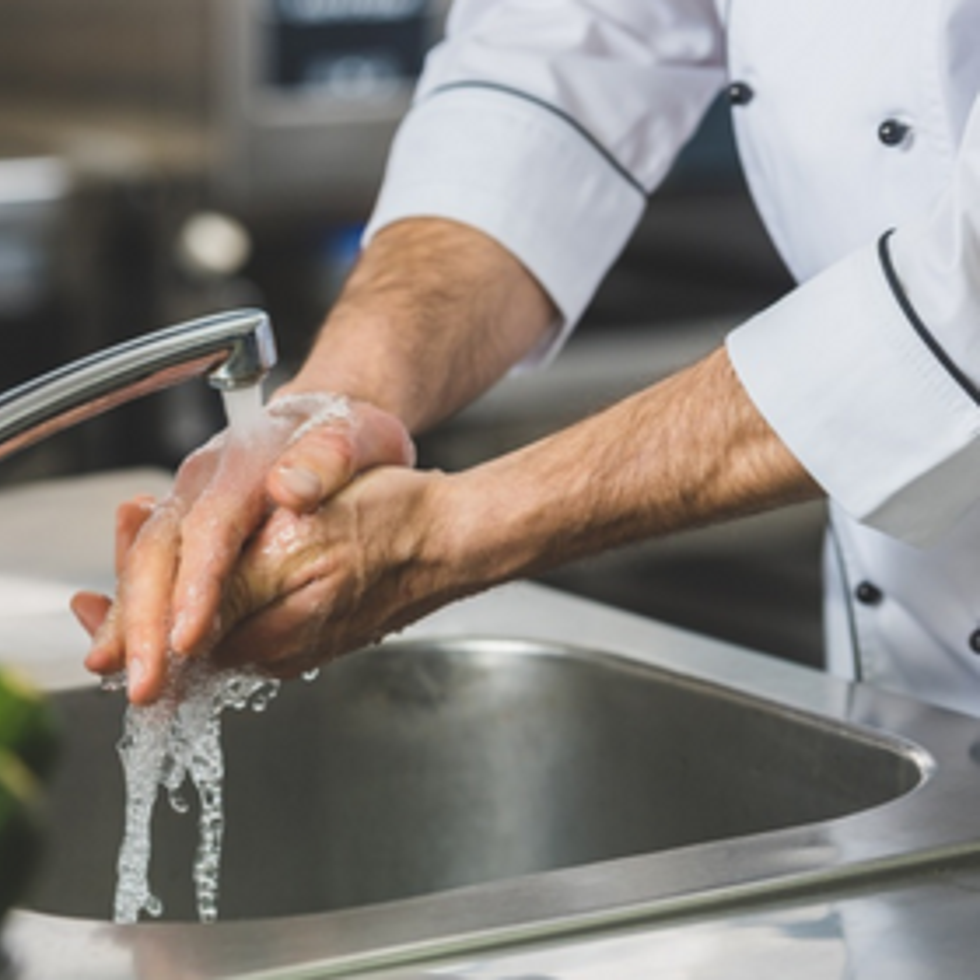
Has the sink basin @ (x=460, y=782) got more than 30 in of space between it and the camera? Yes
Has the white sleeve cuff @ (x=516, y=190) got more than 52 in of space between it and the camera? Yes
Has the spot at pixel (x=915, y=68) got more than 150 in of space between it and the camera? No
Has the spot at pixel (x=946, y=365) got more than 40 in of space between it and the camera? Yes
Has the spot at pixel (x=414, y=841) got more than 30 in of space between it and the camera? Yes
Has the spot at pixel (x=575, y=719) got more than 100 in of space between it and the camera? No
